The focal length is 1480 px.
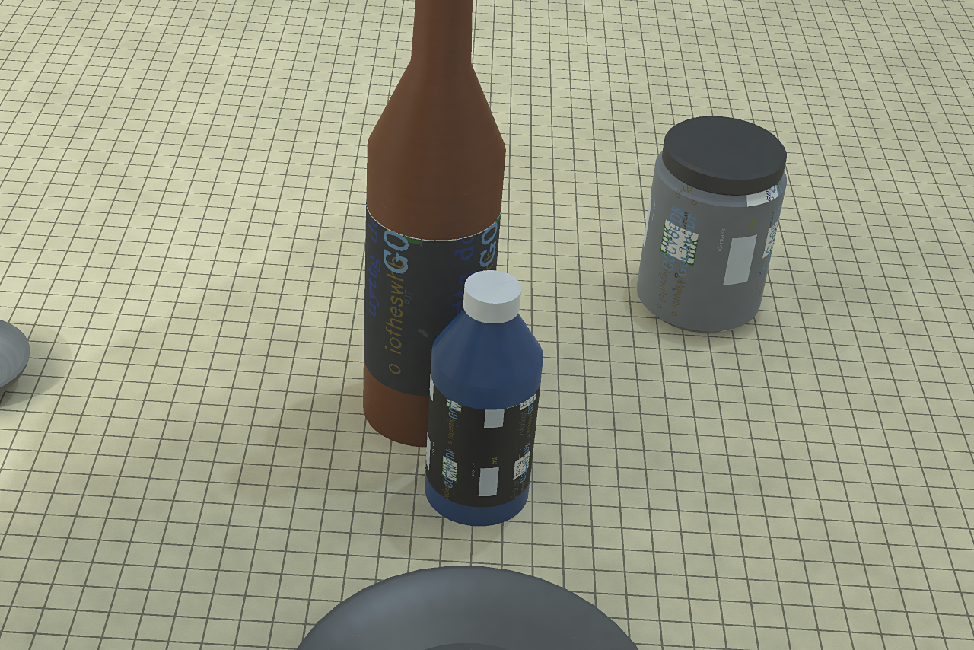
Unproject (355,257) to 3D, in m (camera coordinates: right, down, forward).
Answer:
(-0.093, -0.048, 1.045)

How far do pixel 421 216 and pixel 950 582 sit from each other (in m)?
0.360

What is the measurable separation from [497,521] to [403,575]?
0.081 metres

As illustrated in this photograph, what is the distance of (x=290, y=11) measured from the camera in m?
1.354

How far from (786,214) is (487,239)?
387mm

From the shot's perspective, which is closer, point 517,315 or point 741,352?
point 517,315

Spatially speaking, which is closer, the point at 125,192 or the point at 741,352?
the point at 741,352

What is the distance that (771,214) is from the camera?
37.43 inches

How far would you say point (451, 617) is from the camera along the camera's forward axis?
2.532 feet

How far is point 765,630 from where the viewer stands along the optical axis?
79.1 cm

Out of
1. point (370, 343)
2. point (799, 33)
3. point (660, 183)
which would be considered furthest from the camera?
point (799, 33)

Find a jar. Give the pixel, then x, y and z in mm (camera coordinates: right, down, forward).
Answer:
[711,223], at (143, -65, 941)

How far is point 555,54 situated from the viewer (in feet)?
4.325

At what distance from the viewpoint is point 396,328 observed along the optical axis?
841mm

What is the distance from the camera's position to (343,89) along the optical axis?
4.073ft

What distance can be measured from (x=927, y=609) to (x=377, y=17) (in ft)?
2.555

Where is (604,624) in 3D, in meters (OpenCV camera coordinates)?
(0.061, 0.155, 0.763)

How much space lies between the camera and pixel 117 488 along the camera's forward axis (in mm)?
846
